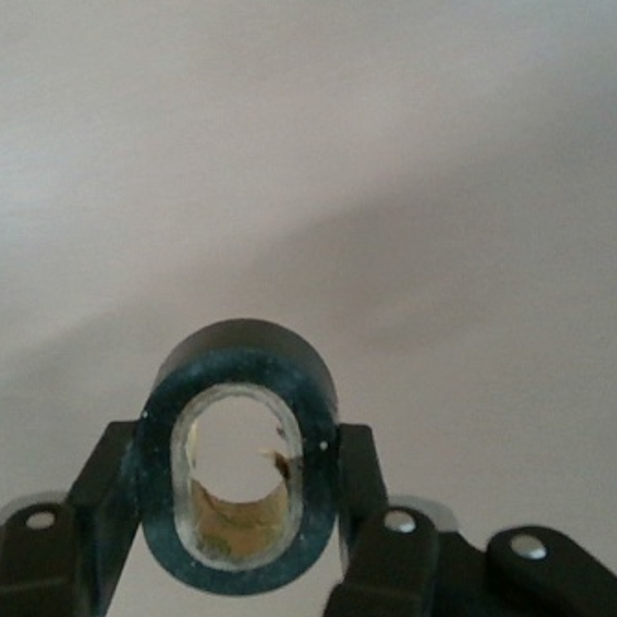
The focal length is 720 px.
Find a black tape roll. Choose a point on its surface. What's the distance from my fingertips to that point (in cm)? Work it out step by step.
Where the fingertips would meet: at (237, 493), depth ≈ 16.4 cm
Black tape roll: at (216, 546), depth ≈ 15.3 cm
Forward = object depth - fingertip depth = 15.3 - 16.4 = -1.1 cm
Right of the fingertips ≈ -0.4 cm
Down from the fingertips ≈ 0.7 cm
Distance = sqrt(forward^2 + right^2 + down^2) = sqrt((-1.1)^2 + (-0.4)^2 + 0.7^2) = 1.4 cm
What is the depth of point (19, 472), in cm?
25.9
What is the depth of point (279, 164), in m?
0.244
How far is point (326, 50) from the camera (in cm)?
23.8
